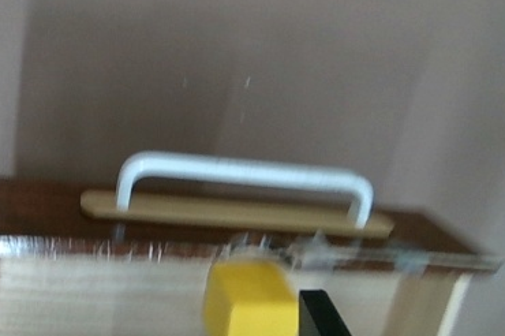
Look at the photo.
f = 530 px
how much the gripper must go left-right, up-down and front-back for touching the yellow block?
Right by 5.7 centimeters, down by 8.0 centimeters, forward by 14.9 centimeters

How far off is the handle from the hand's fingertips?
14.6 centimeters

